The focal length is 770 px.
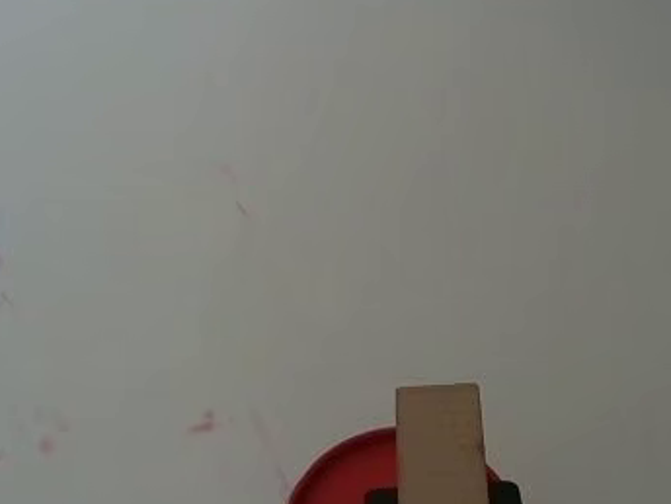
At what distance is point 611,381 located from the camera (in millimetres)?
240

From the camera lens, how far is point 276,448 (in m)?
0.231

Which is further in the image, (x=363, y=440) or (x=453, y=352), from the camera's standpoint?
(x=453, y=352)

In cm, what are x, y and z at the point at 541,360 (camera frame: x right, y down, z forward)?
(6.8, 3.6, 24.5)

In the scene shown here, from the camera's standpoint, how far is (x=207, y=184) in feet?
0.923

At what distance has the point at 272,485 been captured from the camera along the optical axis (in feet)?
0.737

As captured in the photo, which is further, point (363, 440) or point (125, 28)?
point (125, 28)

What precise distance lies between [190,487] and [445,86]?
0.590ft

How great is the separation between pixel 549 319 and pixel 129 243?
0.473ft

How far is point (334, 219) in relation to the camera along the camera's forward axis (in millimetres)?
275

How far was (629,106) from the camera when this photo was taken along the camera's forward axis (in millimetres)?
305

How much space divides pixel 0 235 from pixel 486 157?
0.565 feet

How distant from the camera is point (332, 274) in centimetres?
26.4

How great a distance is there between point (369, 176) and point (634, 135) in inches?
4.26

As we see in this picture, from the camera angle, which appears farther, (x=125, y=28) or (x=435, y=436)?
(x=125, y=28)

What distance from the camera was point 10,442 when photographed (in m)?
0.234

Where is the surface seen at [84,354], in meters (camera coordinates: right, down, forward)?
(-0.078, 0.033, 0.249)

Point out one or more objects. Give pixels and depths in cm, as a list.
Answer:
- stamp [441,501]: 15.0 cm
